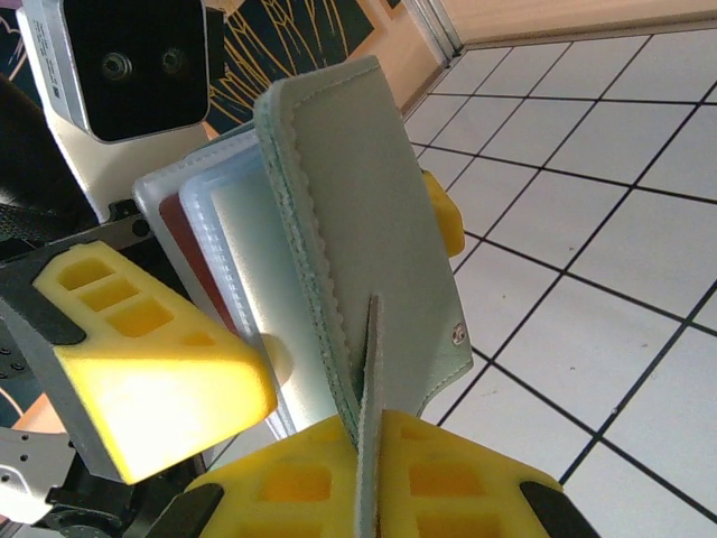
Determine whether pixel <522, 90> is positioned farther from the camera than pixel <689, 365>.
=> yes
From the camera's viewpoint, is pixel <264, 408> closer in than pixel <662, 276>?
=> yes
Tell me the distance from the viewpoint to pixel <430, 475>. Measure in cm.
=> Around 7.0 cm.
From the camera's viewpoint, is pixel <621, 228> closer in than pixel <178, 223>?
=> no
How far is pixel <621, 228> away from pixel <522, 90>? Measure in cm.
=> Best guess: 27.9 cm.
